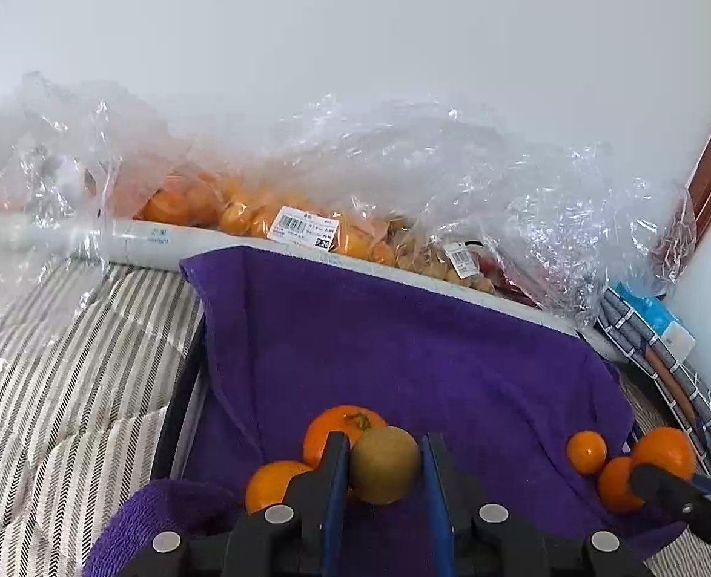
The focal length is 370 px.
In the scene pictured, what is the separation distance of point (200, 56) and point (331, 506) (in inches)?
15.67

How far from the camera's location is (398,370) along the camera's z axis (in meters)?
0.241

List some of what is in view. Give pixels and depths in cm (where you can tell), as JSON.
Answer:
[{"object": "round brownish-green fruit", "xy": [386, 464], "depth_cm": 10.6}, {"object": "orange persimmon", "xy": [339, 422]}, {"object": "purple towel", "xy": [390, 340], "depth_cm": 26.3}]

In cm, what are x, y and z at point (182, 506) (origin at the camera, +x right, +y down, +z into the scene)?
(-6.3, 7.3, 10.3)

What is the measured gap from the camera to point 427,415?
21.5cm

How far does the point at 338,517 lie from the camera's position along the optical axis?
82 millimetres

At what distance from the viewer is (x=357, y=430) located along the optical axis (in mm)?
148

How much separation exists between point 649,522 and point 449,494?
225 millimetres

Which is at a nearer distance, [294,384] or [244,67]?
[294,384]

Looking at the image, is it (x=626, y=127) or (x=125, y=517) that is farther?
(x=626, y=127)

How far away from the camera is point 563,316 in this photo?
340mm

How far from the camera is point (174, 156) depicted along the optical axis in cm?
31.0

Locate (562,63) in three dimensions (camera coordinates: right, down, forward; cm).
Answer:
(24.2, -29.4, 34.8)

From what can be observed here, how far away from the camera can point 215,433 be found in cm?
15.7

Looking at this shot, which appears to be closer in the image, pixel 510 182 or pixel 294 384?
pixel 294 384

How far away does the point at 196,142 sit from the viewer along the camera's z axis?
347mm

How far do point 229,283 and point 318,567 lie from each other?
0.583ft

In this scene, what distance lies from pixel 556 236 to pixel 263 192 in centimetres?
30.6
